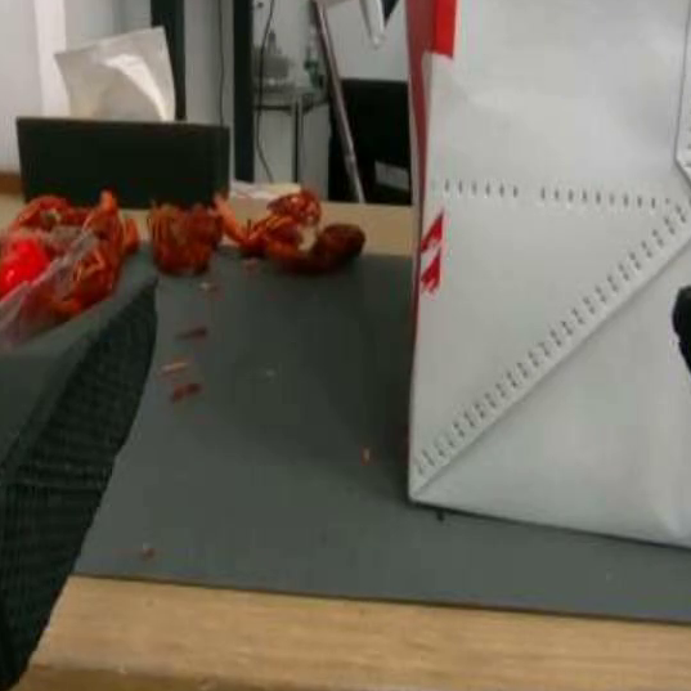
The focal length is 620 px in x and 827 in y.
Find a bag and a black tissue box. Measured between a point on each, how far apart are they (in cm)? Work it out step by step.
Bag: pixel (656, 111), depth ~ 21.5 cm
Black tissue box: pixel (151, 162), depth ~ 74.2 cm
Gap in the image plane ~ 36.2 cm
Depth gap = 74.2 - 21.5 = 52.7 cm
Total distance = sqrt(gap in the image plane**2 + depth gap**2) = sqrt(36.2**2 + 52.7**2) = 63.9 cm
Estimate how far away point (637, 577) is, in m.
0.226
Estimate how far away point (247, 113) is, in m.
1.376
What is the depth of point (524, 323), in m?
0.232
